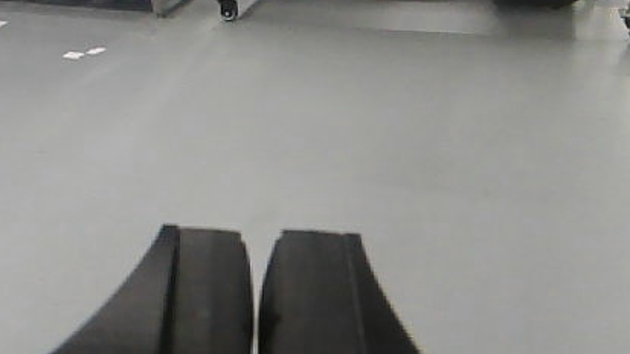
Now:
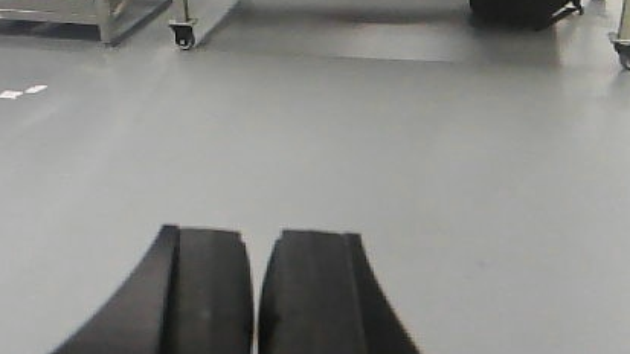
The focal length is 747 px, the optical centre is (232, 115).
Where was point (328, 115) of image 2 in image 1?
[356, 77]
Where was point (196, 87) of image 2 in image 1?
[237, 52]
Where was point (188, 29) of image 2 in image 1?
[232, 2]
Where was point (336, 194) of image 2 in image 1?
[359, 140]
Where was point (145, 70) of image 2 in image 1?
[192, 37]
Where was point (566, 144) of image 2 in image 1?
[572, 104]
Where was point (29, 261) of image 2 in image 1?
[92, 184]
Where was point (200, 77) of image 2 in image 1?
[241, 43]
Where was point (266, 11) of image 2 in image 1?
out of view
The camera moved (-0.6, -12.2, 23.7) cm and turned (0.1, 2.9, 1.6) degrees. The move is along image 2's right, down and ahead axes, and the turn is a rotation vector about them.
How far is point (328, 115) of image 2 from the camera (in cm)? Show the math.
Same point in image 1: (356, 77)
Lens distortion: small
With the camera's turn undone = (356, 77) rotated by (-0.1, -2.9, -1.6) degrees = (316, 76)
Shift in y = 76 - 115 = -39 px
Pixels from centre = 76 - 115 = -39 px
Depth = (focal length · move down - pixels from centre · move ahead) / shift = (747 · (-12.2) - (-39) · 23.7) / (-39) = (-9113.4 - (-924.3)) / (-39) = -8189.1 / (-39) = 210.0 cm
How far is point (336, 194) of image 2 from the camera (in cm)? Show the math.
Same point in image 1: (359, 140)
Lens distortion: small
With the camera's turn undone = (359, 140) rotated by (-0.1, -2.9, -1.6) degrees = (321, 138)
Shift in y = 138 - 194 = -56 px
Pixels from centre = 138 - 115 = 23 px
Depth = (focal length · move down - pixels from centre · move ahead) / shift = (747 · (-12.2) - 23 · 23.7) / (-56) = (-9113.4 - 545.1) / (-56) = -9658.5 / (-56) = 172.5 cm
